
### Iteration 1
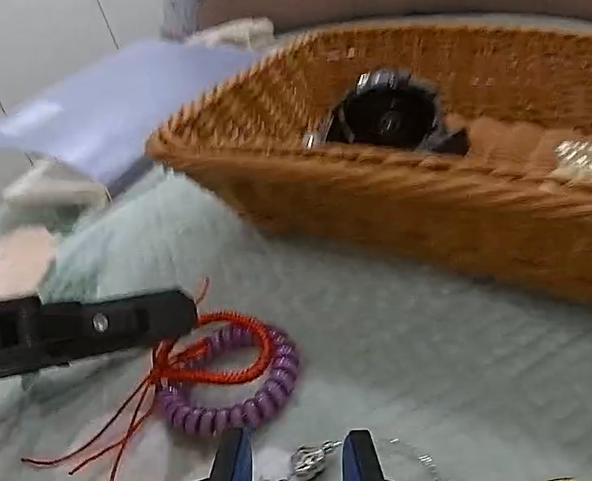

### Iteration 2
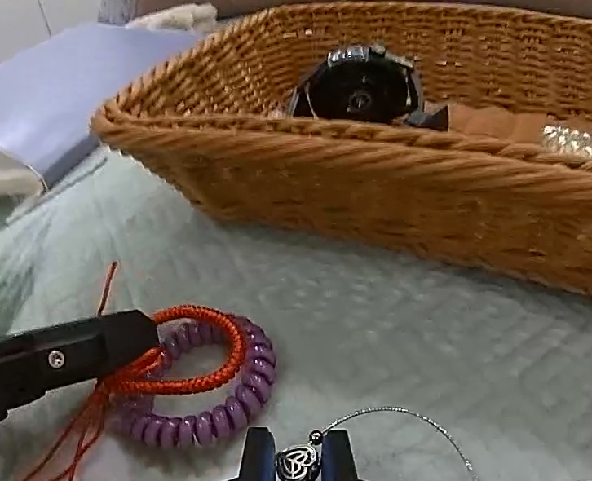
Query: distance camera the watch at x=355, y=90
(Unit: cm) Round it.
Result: The watch at x=355, y=90 lies at roughly 22 centimeters from the camera.
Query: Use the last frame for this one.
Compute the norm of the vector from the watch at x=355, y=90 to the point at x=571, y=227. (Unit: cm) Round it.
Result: The real-world distance between the watch at x=355, y=90 and the point at x=571, y=227 is approximately 12 centimeters.
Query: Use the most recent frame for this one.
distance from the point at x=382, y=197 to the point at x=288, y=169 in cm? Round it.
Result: A string stretched from the point at x=382, y=197 to the point at x=288, y=169 would measure 3 centimeters.
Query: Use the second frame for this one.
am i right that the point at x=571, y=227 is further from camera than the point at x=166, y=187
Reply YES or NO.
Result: NO
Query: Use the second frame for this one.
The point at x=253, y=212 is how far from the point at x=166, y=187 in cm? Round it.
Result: The point at x=166, y=187 and the point at x=253, y=212 sit about 8 centimeters from each other.
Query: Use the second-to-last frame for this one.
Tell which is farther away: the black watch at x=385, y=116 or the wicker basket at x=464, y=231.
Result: Ranking the black watch at x=385, y=116 and the wicker basket at x=464, y=231 by depth, the farther comes out as the black watch.
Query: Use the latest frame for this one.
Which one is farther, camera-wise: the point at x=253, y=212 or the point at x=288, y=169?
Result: Of the two, the point at x=253, y=212 and the point at x=288, y=169, the farther is the point at x=253, y=212.
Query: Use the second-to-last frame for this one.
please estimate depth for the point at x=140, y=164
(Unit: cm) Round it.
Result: The range from the camera to the point at x=140, y=164 is 38 centimeters.
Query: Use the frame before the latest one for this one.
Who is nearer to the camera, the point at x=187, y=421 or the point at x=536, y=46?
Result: From the camera's viewpoint, the closer of the point at x=187, y=421 and the point at x=536, y=46 is the point at x=187, y=421.
